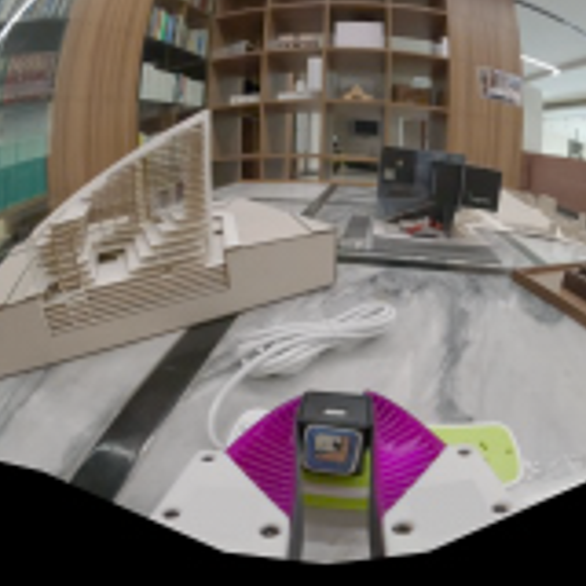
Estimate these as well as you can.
the spot at <503, 210> distance to camera (metres): 0.949
farther one between the spot at <554, 250> and the spot at <258, 503>: spot at <554, 250>
lens-to-spot at <496, 466> distance (metres): 0.155
which nearer the spot at <521, 419> vs the spot at <448, 357>: spot at <521, 419>
depth to the spot at <485, 71> (metres): 1.919
direct distance the spot at <485, 71>–the spot at <496, 466> (metres): 3.118
